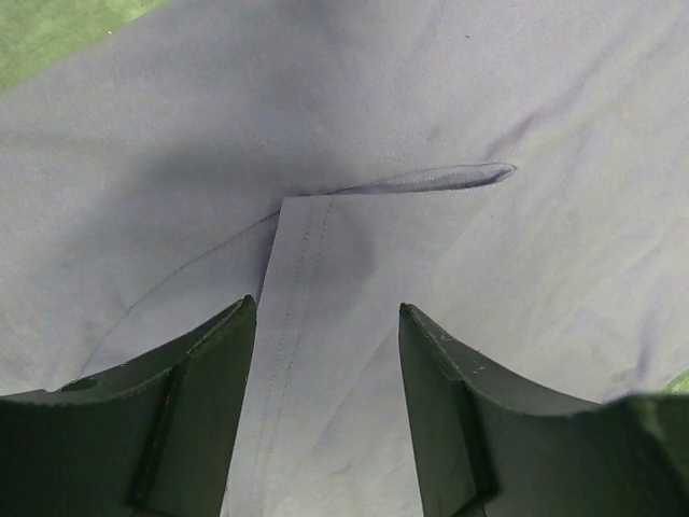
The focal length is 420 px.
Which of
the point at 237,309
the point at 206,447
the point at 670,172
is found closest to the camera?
the point at 206,447

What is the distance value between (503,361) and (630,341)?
92 millimetres

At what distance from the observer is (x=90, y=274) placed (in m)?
0.163

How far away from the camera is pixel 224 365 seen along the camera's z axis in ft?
0.364

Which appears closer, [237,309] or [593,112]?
[237,309]

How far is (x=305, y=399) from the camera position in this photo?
20.8 centimetres

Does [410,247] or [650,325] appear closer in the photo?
[410,247]

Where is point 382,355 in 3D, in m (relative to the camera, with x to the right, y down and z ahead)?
(0.020, 0.048, 0.213)

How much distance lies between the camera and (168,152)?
0.155m

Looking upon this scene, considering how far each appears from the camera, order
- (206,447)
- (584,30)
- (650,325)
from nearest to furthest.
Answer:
(206,447)
(584,30)
(650,325)

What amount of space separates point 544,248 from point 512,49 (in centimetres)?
9.8

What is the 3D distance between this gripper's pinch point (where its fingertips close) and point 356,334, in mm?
59

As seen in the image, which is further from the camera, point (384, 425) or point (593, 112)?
point (384, 425)

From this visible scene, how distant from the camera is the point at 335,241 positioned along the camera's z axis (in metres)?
0.184

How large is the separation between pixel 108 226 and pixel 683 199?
28.9 cm

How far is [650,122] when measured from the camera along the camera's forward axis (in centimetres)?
20.9

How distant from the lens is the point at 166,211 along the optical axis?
0.533 ft

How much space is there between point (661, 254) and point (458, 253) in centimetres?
13.5

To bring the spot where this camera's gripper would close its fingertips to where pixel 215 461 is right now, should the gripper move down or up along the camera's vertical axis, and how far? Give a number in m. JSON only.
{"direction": "down", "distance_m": 0.033}

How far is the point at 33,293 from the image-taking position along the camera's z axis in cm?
16.1

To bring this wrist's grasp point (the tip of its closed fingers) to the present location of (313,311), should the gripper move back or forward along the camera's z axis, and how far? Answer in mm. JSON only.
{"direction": "forward", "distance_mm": 44}

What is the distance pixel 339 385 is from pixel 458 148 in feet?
0.415

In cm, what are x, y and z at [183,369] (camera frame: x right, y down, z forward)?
(-3.2, 2.2, 8.5)

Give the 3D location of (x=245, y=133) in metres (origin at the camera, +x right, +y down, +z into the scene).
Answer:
(-0.037, -0.049, 0.161)

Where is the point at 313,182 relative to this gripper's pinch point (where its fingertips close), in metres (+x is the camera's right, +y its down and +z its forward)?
(-0.006, -0.050, 0.025)

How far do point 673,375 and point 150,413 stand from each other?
33.8 centimetres

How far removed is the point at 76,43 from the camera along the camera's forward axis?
0.137 metres
